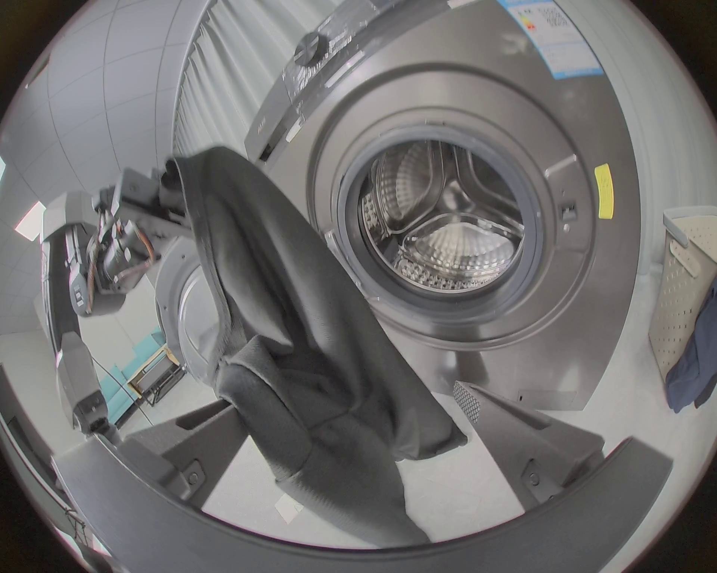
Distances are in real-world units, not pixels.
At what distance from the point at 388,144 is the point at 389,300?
0.287m

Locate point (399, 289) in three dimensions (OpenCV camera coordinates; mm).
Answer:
(89, 7, 422)

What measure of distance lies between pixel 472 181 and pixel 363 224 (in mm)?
301

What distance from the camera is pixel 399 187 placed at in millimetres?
545

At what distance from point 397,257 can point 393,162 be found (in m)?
0.300

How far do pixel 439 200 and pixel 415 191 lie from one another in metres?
0.075

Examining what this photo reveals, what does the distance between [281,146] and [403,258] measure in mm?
486

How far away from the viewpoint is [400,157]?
0.480m

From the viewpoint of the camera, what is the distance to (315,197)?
359mm

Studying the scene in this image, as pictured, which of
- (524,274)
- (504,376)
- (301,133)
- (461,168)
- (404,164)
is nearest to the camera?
(524,274)

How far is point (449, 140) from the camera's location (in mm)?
177

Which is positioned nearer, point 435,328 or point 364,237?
point 435,328

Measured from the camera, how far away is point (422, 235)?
59.1 centimetres

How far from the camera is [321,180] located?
32.8cm

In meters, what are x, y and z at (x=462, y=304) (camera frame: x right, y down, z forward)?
(0.194, 0.033, 0.338)

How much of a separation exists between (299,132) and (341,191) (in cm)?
13.0

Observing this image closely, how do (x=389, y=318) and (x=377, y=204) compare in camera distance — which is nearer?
(x=389, y=318)

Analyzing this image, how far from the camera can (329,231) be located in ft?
1.290

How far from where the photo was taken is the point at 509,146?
0.484 feet

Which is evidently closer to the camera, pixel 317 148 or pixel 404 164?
pixel 317 148

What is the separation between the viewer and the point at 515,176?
0.518ft

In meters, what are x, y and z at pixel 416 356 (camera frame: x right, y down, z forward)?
(0.142, 0.173, 0.454)

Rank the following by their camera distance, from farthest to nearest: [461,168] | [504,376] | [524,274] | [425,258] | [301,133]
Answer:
[425,258] > [461,168] > [504,376] > [301,133] > [524,274]
